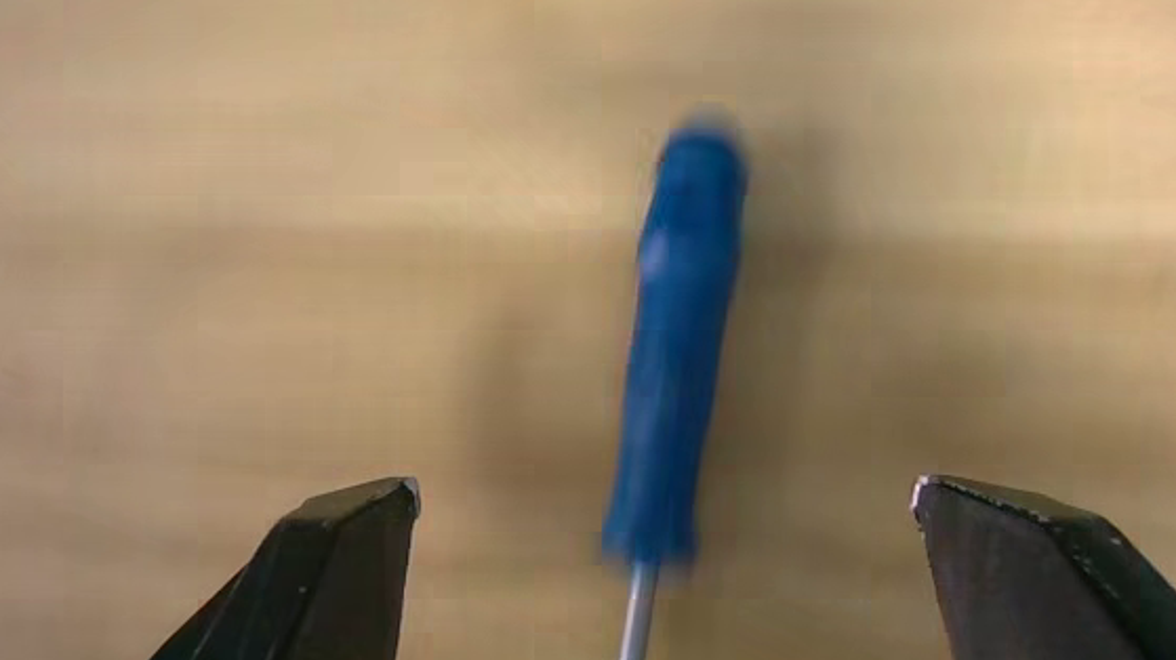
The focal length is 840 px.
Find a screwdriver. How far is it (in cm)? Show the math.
Location: (693, 225)
Opposite edges: (616, 476), (696, 488)
Size in the image = √((696 - 616)² + (488 - 476)²) = 81 px
True size ≈ 1.4 cm
Distance = focal length × true size / size in the image = 840 × 1.4 / 81 = 14.5 cm
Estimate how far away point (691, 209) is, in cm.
15.4
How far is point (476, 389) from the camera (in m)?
0.168
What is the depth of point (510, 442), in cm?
16.4
